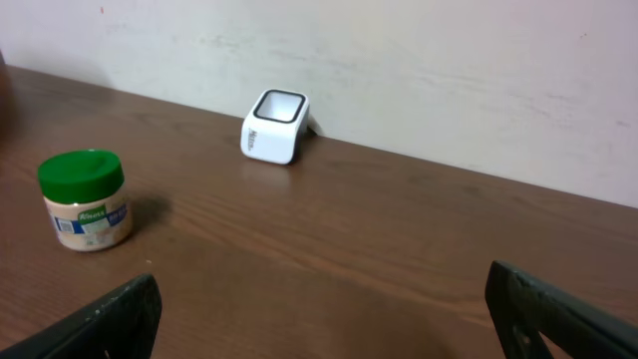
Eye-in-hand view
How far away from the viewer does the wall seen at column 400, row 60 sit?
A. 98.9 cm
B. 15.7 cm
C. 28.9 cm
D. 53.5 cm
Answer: D
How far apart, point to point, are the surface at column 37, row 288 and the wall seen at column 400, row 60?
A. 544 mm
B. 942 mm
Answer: A
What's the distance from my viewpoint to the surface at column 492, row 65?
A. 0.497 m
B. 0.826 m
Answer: A
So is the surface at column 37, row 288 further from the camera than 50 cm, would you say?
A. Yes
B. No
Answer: B
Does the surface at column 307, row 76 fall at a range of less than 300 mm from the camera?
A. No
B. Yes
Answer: A
